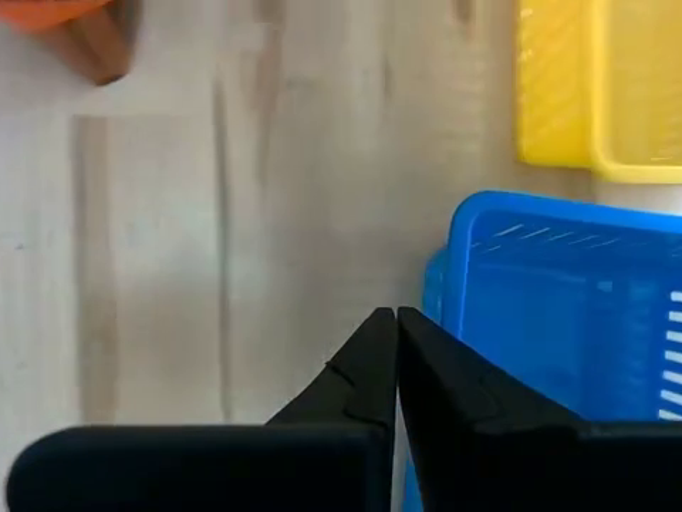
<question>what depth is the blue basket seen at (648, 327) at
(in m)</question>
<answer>0.159 m</answer>
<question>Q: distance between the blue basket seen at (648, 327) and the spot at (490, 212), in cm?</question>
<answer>10.5 cm</answer>
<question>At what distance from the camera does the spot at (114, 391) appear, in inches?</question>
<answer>5.8 in</answer>
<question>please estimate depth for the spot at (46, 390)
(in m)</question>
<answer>0.145 m</answer>
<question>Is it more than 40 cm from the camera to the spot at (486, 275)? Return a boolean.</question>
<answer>false</answer>
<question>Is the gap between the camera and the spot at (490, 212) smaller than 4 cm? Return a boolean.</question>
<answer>false</answer>
